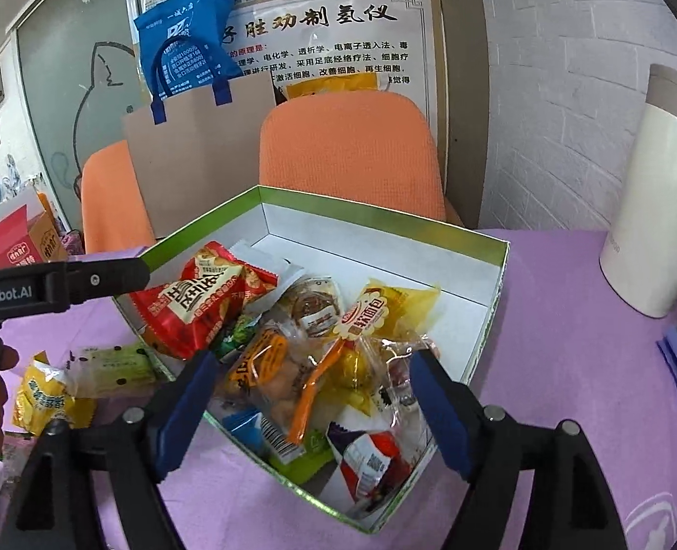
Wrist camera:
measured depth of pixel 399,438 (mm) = 126
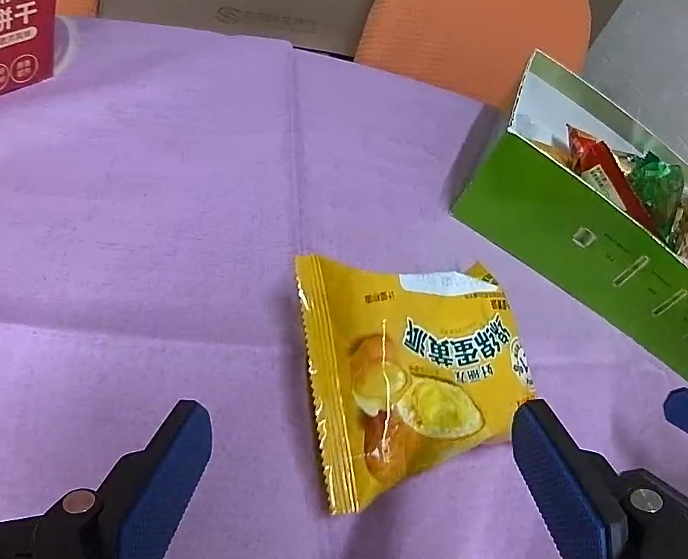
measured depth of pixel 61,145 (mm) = 208
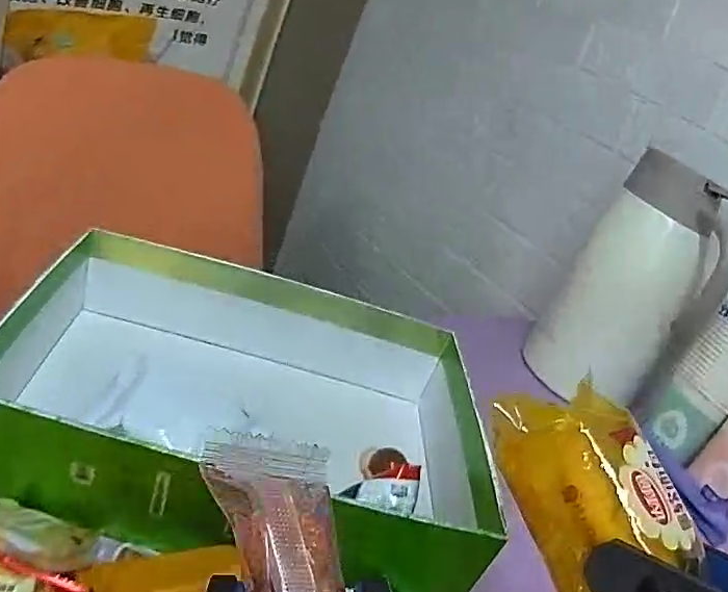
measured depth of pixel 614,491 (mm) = 188
